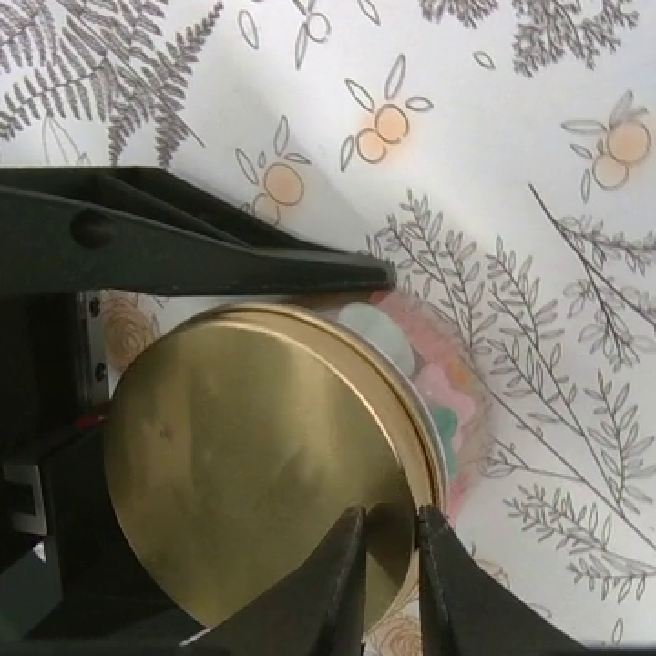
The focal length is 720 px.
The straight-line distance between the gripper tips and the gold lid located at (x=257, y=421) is 0.035m.
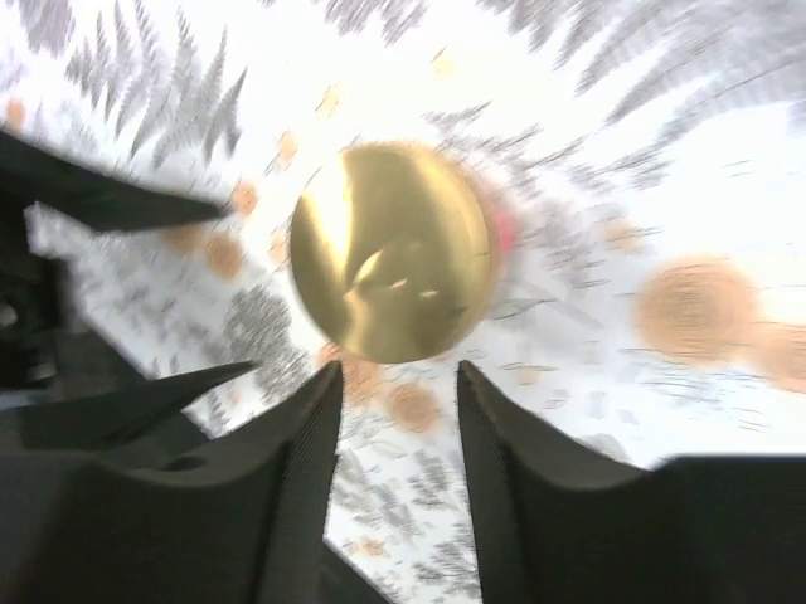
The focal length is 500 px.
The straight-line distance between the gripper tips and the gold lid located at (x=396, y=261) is 0.046m.
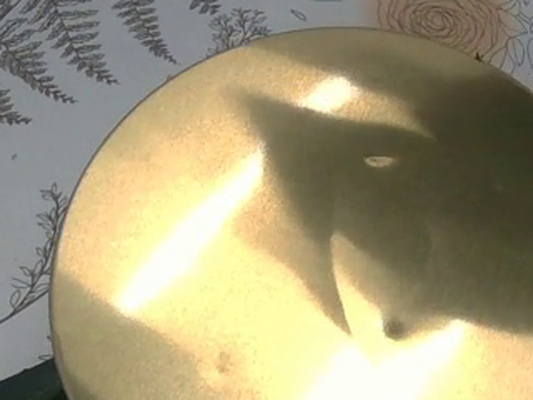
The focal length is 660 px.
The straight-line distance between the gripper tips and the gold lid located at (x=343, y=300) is 0.063m.
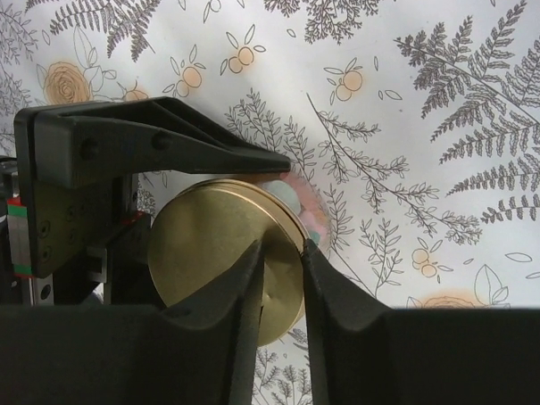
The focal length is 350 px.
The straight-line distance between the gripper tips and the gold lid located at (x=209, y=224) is 0.035m.
